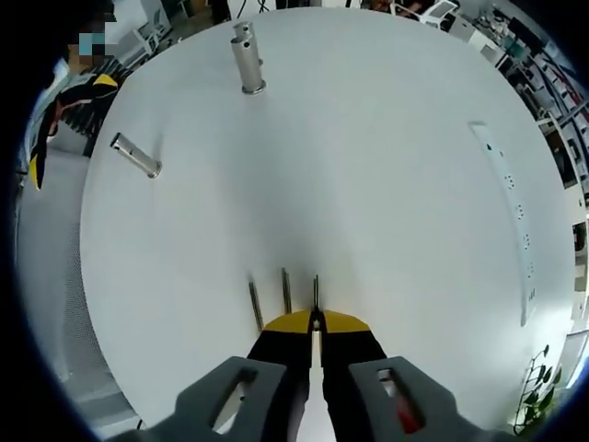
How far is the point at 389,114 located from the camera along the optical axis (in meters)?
0.153

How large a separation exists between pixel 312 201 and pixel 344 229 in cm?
3.0

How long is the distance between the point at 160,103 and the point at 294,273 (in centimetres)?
27.0

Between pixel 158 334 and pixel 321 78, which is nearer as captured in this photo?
pixel 158 334

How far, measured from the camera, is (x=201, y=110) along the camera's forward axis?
15.6cm

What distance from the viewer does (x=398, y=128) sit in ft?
0.492

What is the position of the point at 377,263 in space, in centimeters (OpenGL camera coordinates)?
(4.9, -2.6, -12.7)

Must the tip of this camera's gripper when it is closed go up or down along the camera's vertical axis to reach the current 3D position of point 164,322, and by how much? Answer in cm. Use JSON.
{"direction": "down", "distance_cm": 2.0}

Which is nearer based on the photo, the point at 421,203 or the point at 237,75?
the point at 421,203

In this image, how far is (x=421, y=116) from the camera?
0.155 metres

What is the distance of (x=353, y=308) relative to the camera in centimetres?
12.1

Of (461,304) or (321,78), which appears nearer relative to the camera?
(461,304)

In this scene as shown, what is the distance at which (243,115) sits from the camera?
0.152m

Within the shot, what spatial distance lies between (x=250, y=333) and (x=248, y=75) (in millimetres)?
216

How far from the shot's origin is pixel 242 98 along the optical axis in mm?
157

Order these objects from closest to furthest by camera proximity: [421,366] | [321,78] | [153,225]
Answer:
1. [421,366]
2. [153,225]
3. [321,78]

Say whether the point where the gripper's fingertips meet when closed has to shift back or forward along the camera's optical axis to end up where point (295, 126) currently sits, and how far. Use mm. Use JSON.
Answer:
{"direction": "forward", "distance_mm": 23}

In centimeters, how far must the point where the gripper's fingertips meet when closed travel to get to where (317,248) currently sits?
4.7

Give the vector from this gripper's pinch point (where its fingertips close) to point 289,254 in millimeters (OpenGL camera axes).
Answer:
(-16, 43, -3)

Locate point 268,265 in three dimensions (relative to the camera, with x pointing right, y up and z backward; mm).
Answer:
(-26, -27, -127)

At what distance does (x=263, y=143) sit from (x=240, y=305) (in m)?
0.124

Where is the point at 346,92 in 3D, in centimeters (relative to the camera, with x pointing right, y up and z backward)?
(3.9, 13.2, -15.8)

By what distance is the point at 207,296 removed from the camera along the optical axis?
0.122 metres

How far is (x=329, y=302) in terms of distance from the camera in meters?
0.122

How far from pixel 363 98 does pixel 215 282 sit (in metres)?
0.208

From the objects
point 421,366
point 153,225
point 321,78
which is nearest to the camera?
point 421,366

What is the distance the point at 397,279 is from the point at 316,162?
10.4cm
